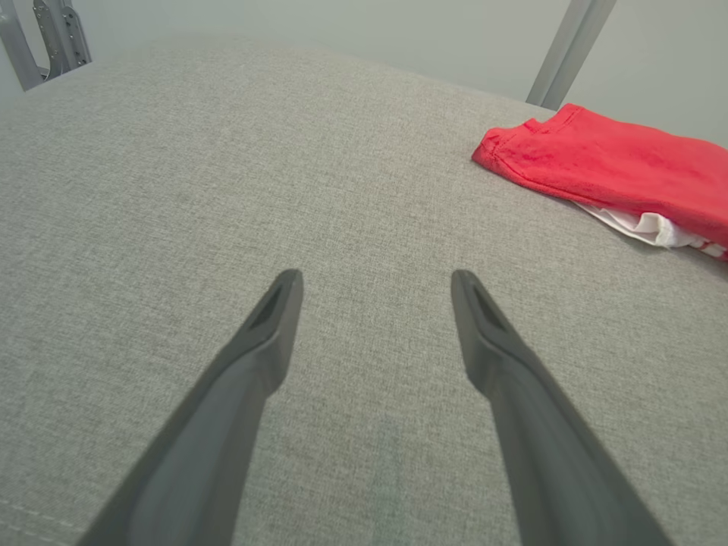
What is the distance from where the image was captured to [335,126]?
0.281m

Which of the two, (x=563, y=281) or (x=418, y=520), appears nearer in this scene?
(x=418, y=520)

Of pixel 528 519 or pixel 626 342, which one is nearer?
pixel 528 519

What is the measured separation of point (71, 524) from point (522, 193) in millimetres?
290

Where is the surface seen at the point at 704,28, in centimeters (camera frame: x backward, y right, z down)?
(-57.2, 57.1, -40.9)

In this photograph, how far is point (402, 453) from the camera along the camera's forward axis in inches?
5.94

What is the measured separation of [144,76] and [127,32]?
0.656 metres

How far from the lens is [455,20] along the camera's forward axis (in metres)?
0.636

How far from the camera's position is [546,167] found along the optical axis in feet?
0.884

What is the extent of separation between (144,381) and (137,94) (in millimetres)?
240

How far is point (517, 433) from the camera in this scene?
68mm

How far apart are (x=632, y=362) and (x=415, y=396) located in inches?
4.56

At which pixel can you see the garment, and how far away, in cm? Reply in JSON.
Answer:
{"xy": [646, 183], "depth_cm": 26.7}

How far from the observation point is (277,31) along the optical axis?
0.697 metres

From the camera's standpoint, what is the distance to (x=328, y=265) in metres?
0.195

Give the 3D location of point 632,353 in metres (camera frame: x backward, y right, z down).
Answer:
(-0.189, 0.139, 0.042)

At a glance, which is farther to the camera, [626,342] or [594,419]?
[626,342]

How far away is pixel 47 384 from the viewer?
14.5 centimetres
